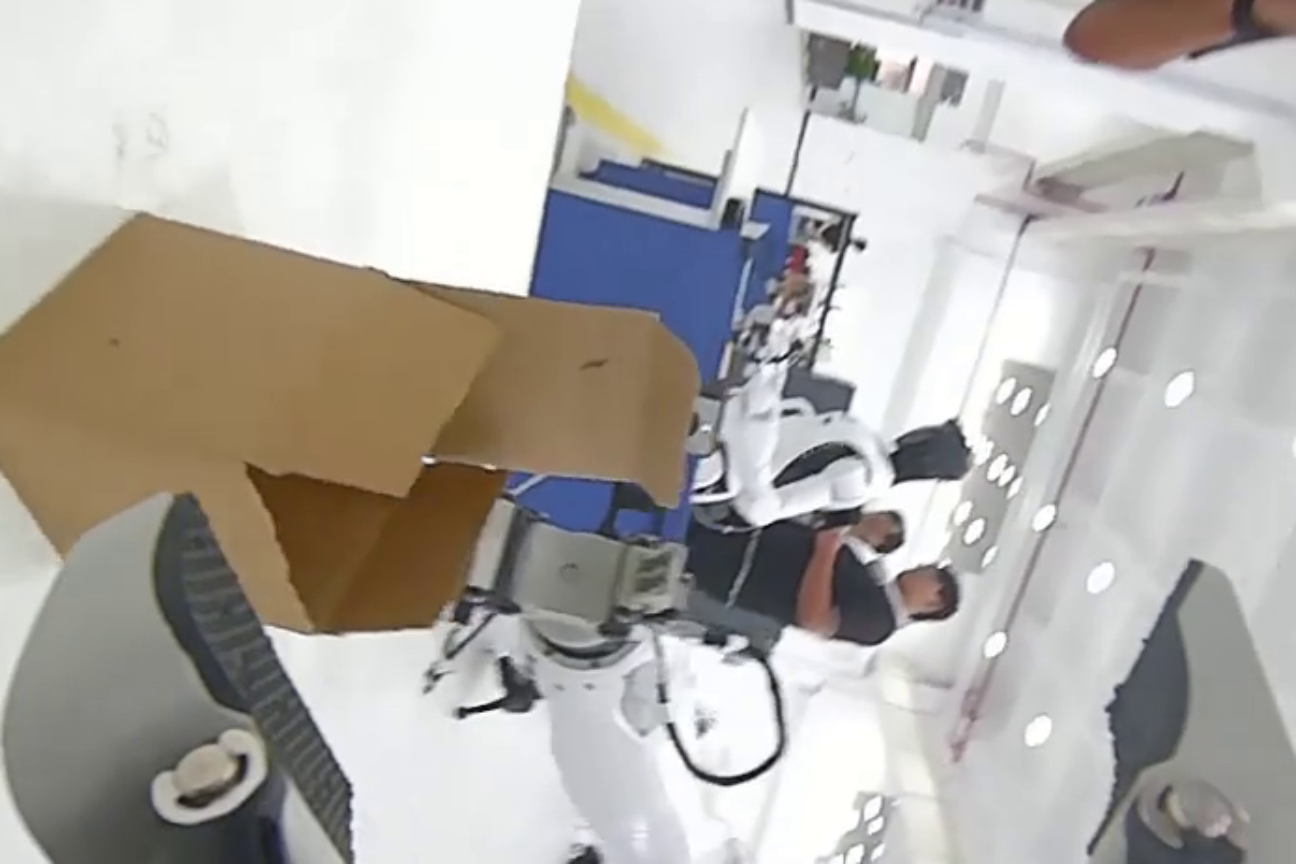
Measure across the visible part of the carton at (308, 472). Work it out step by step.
Actual size ≈ 10.6 cm
Endpoints: (279, 624), (349, 266)
Apparent size = √((349 - 279)² + (624 - 266)²) = 365 px
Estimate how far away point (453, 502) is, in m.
0.314
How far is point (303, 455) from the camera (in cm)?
21.8
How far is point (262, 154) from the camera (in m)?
0.313
